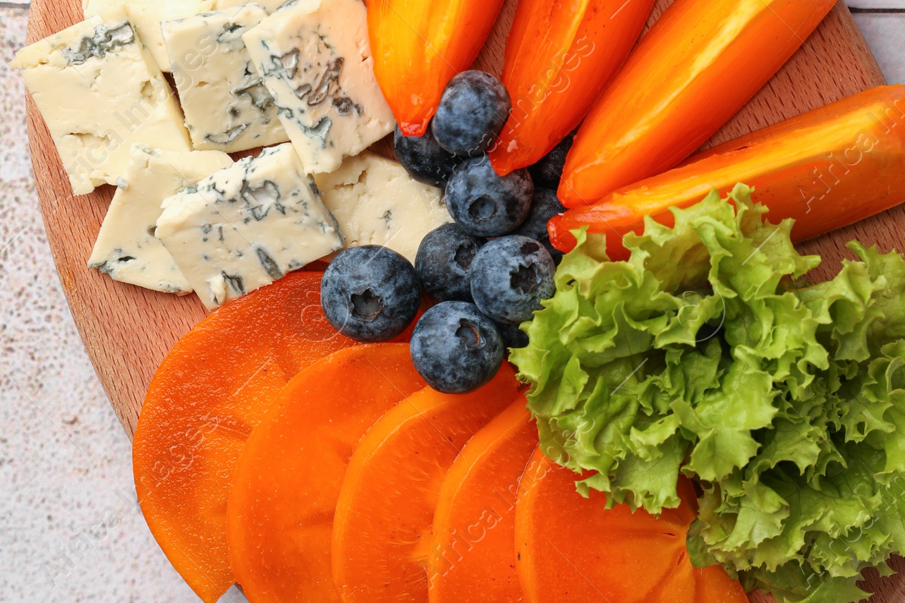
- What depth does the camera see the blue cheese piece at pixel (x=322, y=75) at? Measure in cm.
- 34 centimeters.
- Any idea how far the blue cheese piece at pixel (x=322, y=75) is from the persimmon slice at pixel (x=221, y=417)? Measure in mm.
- 74 millimeters.
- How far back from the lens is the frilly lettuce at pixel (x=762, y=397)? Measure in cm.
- 31 centimeters.
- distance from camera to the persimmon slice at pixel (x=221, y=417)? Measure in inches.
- 14 inches.
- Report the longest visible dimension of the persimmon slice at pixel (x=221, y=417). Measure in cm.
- 6 centimeters.
